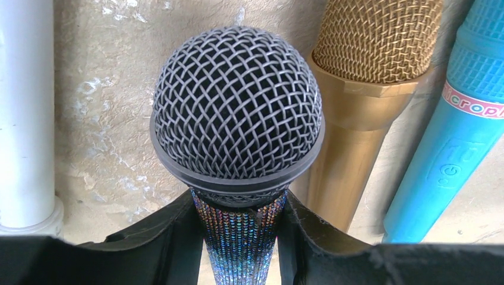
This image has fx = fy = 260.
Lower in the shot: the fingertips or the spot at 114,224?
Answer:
The spot at 114,224
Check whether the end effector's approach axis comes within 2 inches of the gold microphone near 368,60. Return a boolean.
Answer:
False
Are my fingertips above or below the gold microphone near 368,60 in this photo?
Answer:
Below
